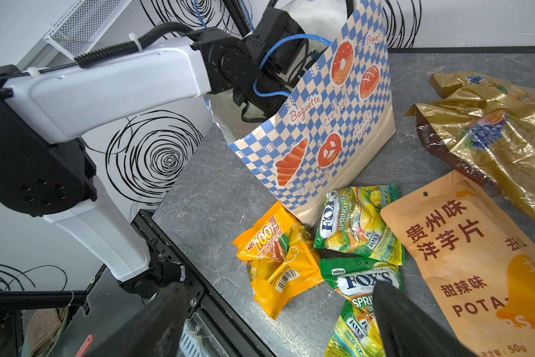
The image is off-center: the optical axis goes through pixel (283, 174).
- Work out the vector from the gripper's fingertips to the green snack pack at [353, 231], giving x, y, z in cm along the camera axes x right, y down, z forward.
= 13.1, 3.8, 25.2
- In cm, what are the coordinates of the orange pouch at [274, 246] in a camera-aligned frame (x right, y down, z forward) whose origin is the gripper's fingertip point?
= -0.7, 7.1, 28.2
